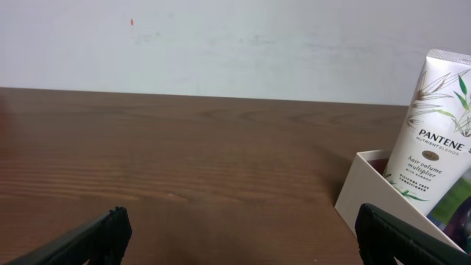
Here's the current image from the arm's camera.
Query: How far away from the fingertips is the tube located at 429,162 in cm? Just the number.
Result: 21.6
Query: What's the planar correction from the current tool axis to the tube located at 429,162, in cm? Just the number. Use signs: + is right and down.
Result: 17.8, 4.8
